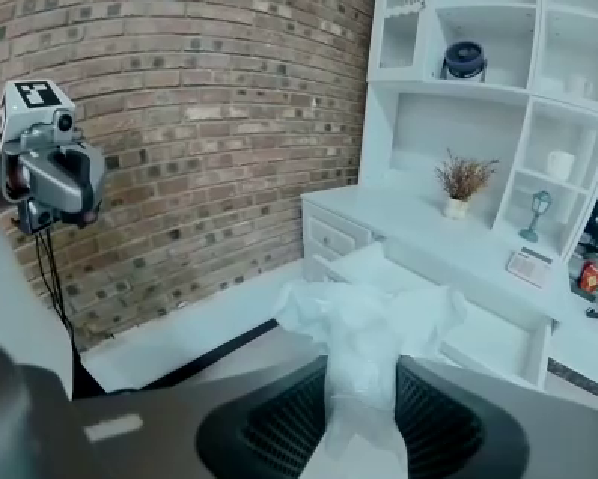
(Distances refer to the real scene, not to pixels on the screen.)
Straight-line distance, the spot at (258, 220) to the spot at (305, 380): 102.1 centimetres.
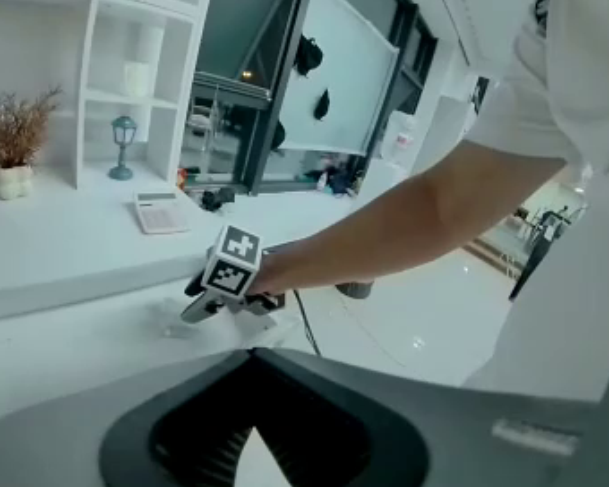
Straight-line distance, the spot at (269, 40) to the spot at (215, 215): 120.7 centimetres.
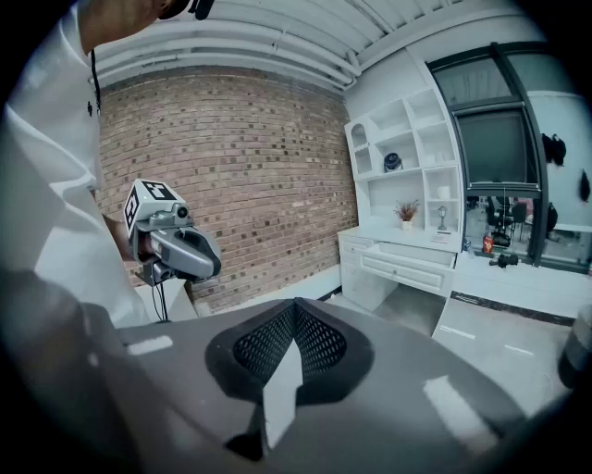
Straight-line distance, the spot at (399, 138) to the spot at (262, 266): 166.3 centimetres.
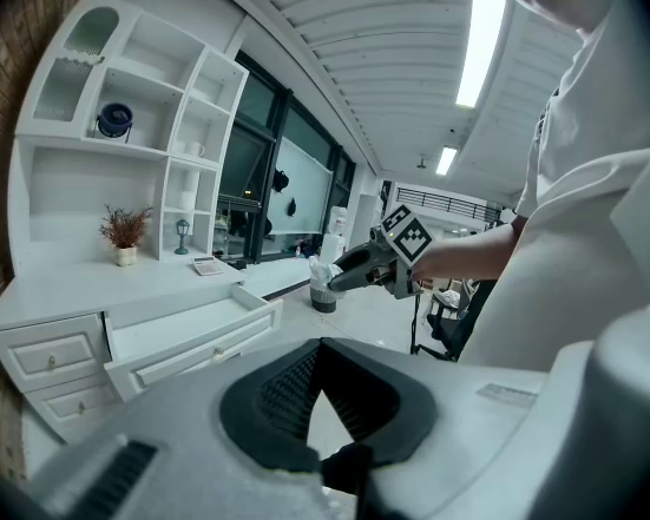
Straight-line distance, the spot at (372, 313) to the spot at (242, 101): 295.9 centimetres.
